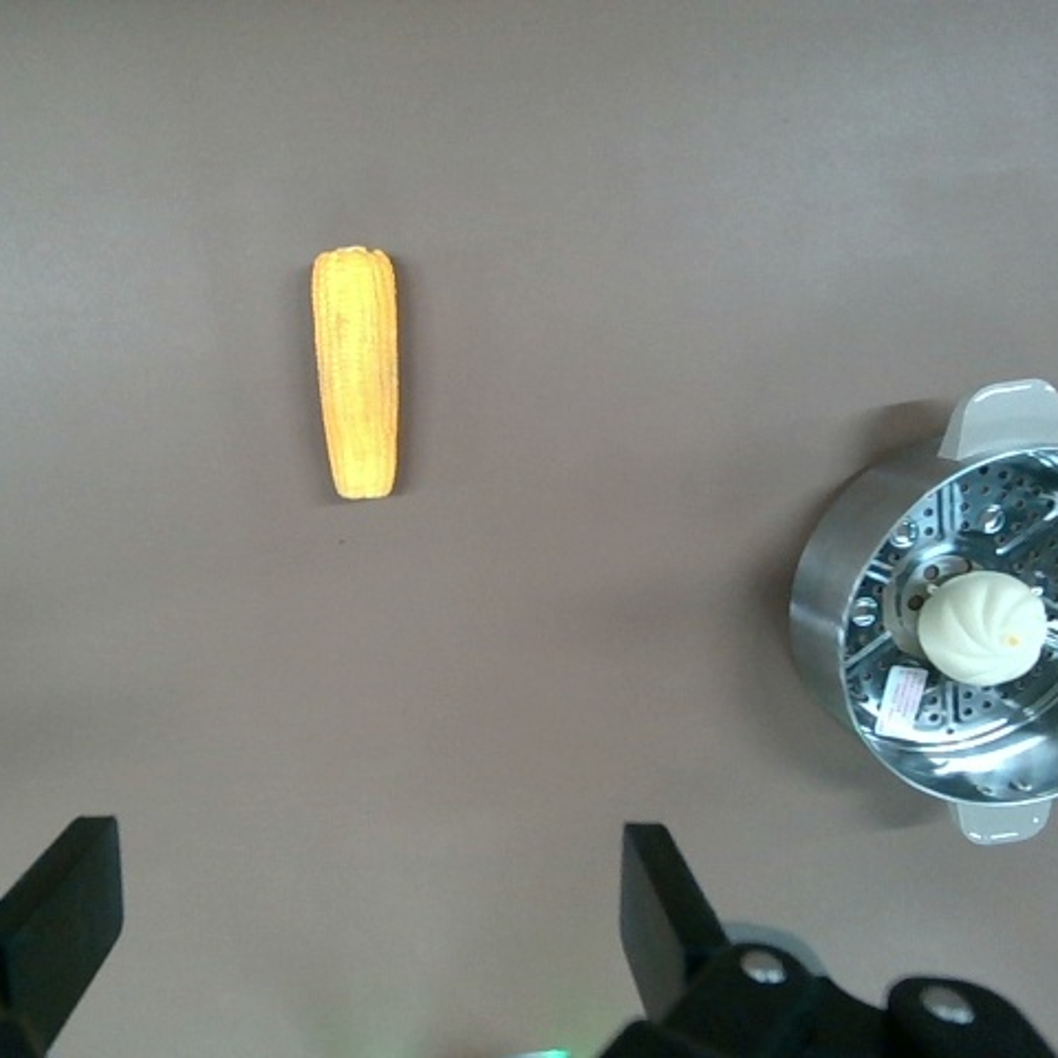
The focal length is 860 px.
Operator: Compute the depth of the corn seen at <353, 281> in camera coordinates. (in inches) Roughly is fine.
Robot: 20in
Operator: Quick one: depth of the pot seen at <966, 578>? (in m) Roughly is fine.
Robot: 0.54m
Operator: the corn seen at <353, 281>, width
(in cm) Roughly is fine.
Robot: 5cm
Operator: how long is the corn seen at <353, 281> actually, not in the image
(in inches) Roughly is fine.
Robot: 6in
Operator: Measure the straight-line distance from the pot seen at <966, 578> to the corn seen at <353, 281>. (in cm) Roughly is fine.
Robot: 43cm
